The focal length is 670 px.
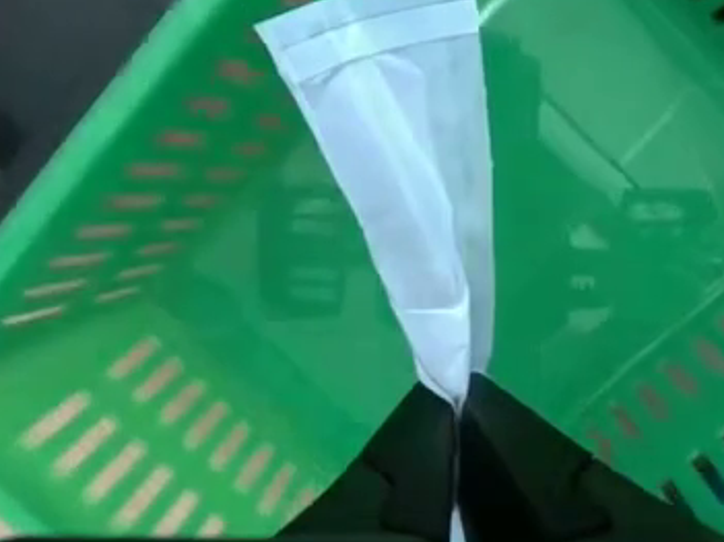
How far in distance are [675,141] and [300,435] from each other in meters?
0.10

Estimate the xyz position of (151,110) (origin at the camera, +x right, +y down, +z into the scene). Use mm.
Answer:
(-28, -22, 92)

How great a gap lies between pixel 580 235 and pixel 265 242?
0.07 meters

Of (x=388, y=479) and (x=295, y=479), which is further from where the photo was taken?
(x=295, y=479)

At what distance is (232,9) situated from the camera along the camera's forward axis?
0.09 metres

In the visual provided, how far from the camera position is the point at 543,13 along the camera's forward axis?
12.9cm

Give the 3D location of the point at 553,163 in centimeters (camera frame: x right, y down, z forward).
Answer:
(3.9, -2.2, 13.5)

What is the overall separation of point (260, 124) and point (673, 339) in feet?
0.31

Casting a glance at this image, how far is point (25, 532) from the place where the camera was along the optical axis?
0.10 metres

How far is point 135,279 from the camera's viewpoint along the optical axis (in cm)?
14.0

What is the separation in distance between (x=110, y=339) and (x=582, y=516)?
0.11 metres

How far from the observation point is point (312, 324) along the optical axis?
149 millimetres

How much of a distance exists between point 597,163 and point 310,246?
6.2 centimetres

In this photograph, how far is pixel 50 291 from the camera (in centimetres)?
11.2

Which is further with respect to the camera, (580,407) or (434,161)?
(580,407)

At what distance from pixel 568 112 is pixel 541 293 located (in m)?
0.04

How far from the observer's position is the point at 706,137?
0.13m

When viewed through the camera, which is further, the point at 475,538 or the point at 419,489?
the point at 475,538

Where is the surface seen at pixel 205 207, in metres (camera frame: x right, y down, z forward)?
(-0.032, -0.013, 0.139)

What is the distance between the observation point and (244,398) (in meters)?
0.15

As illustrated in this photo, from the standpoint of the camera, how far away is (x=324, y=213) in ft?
0.47

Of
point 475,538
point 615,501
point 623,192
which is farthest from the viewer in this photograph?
point 623,192

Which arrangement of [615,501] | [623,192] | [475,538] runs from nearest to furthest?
[615,501] < [475,538] < [623,192]
